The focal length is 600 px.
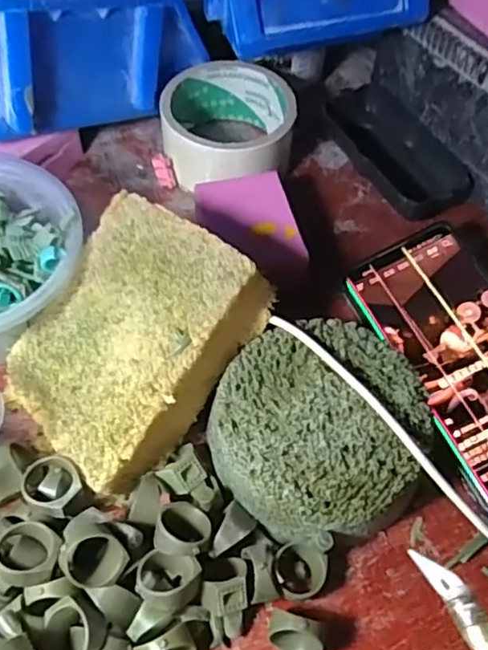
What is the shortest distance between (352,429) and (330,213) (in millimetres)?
182

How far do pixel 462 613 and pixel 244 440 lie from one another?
4.74 inches

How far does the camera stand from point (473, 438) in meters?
0.305

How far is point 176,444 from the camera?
0.301m

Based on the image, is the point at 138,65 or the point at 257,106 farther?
the point at 257,106

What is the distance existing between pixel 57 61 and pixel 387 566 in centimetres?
33.2

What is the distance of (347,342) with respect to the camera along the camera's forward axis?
0.300 meters

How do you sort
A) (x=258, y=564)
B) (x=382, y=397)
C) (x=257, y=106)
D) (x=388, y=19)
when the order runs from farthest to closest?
(x=257, y=106), (x=388, y=19), (x=382, y=397), (x=258, y=564)

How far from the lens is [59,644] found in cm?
24.1

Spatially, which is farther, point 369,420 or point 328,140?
point 328,140

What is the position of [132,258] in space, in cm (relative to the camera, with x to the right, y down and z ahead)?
(-5.5, -3.2, 29.8)

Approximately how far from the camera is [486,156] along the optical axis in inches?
14.96

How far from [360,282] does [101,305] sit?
0.507 ft

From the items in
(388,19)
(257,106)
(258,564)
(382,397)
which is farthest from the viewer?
(257,106)

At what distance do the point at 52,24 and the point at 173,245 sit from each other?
15.5 cm

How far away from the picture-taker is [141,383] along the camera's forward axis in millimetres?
274

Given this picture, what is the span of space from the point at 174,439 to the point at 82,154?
23.0 centimetres

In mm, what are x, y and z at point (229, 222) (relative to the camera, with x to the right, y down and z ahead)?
(-9, -59, 357)

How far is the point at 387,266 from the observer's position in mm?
363

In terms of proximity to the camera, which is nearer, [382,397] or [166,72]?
[382,397]

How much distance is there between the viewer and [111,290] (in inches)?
11.67

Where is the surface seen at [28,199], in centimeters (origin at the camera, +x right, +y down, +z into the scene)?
(-12.0, -6.9, 33.8)

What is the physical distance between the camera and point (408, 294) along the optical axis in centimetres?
35.0
